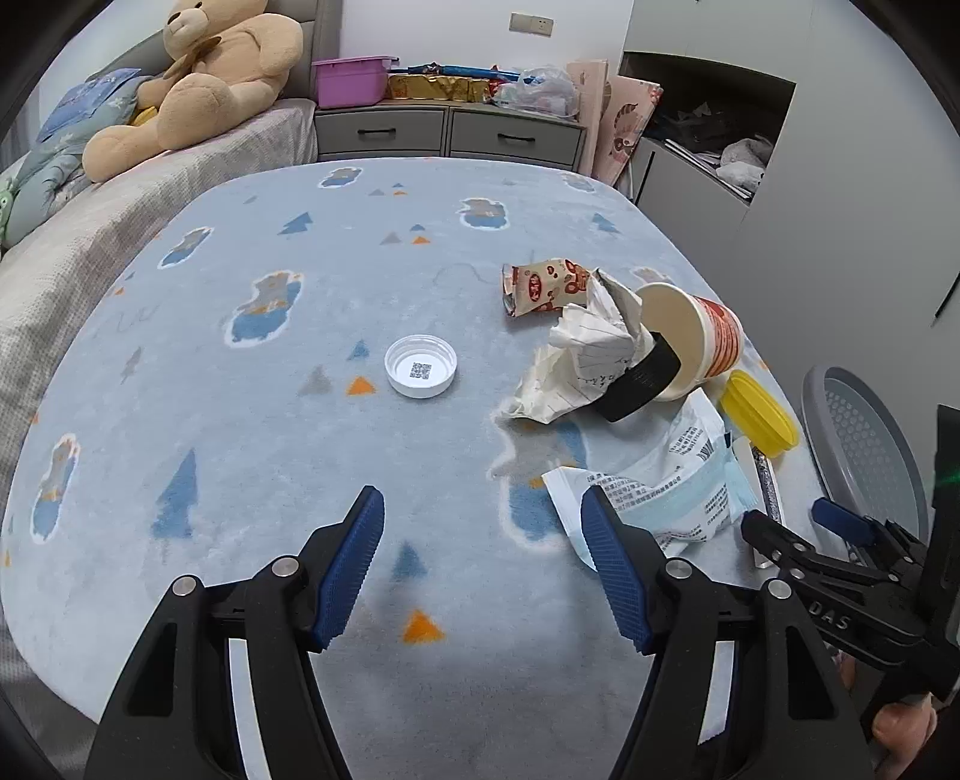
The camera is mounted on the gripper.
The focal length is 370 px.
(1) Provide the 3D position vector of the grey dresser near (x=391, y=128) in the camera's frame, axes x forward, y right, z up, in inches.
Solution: (36.8, -11.9, 36.6)
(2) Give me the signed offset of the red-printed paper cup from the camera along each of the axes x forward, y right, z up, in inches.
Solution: (6.8, 4.8, 1.6)
